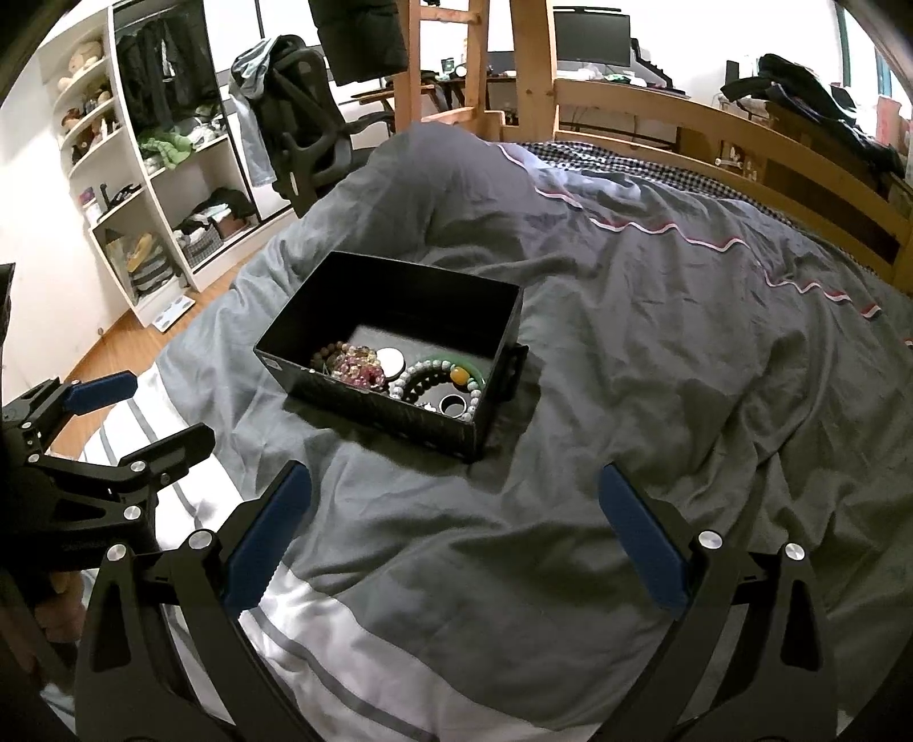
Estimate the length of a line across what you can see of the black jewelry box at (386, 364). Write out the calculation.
True span: about 12.8 cm
Opposite edges: (365, 424), (421, 265)
Apparent span = sqrt((421 - 365)^2 + (424 - 265)^2) = 169 px
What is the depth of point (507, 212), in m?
0.340
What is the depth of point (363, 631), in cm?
15.5
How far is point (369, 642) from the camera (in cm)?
15.0
